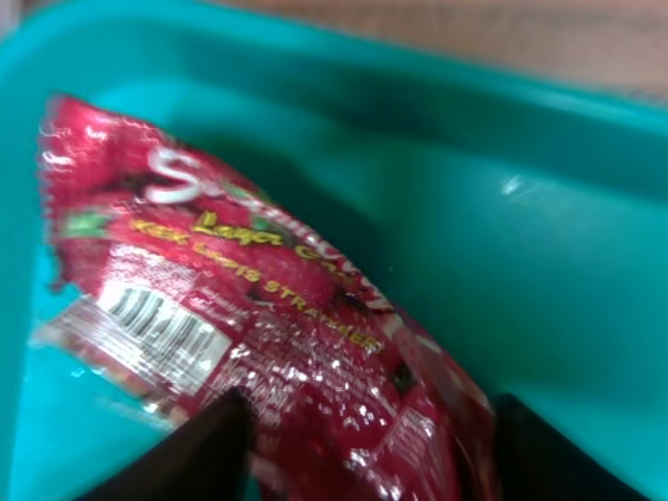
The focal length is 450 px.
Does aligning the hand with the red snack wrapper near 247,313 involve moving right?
no
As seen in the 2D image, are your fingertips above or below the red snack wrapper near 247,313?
below
